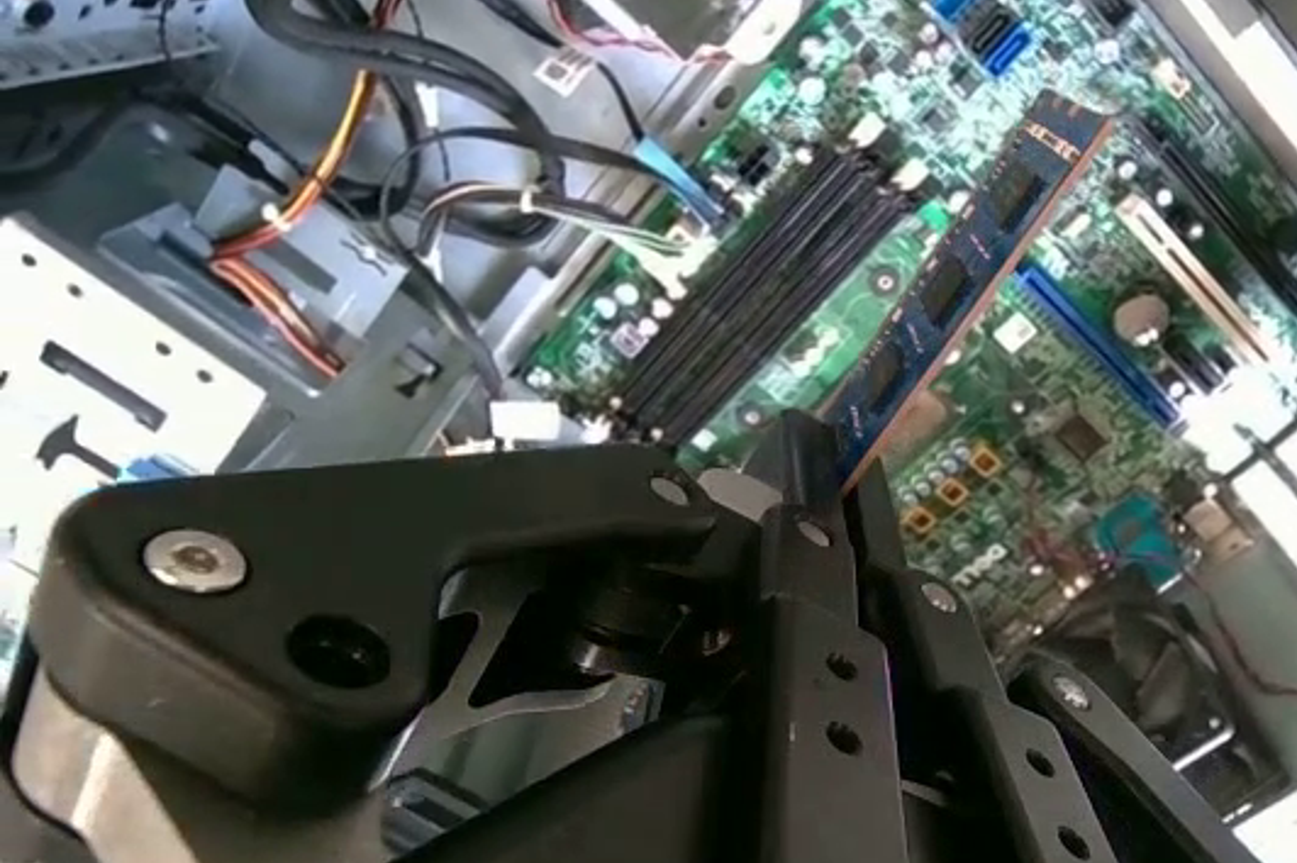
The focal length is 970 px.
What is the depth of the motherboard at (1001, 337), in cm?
38.1
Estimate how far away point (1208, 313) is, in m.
0.348
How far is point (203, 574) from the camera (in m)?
0.069
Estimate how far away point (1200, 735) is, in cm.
29.0
